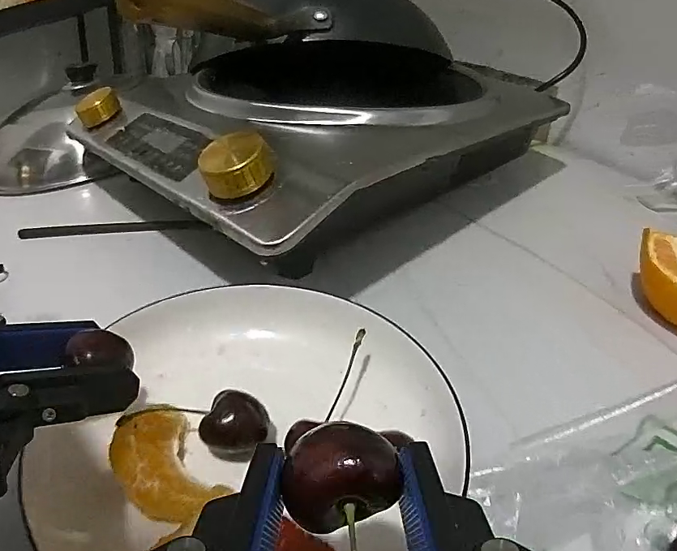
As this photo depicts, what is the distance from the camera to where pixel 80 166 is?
1.623 ft

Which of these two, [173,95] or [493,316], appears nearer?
[493,316]

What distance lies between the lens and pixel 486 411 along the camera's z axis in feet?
0.779

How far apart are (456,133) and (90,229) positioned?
0.295m

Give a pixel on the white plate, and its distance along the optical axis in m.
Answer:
[427, 379], 0.213 m

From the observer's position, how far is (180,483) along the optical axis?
174mm

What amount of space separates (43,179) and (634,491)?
1.917 ft

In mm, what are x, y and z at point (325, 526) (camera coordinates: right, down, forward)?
(-3, 58, 105)

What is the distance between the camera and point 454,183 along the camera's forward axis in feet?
1.393

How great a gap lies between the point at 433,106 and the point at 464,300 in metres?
0.145

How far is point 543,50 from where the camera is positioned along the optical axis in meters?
0.543

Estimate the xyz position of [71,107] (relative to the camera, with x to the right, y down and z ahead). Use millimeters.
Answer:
(-314, -206, 511)

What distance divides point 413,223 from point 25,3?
0.846 meters

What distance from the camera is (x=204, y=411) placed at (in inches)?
8.70

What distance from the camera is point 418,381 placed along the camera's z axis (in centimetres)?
21.6

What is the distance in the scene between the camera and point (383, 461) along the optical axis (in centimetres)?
10.7

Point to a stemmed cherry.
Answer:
[342,476]

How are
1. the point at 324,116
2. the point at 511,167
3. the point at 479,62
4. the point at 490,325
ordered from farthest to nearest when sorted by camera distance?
1. the point at 479,62
2. the point at 511,167
3. the point at 324,116
4. the point at 490,325
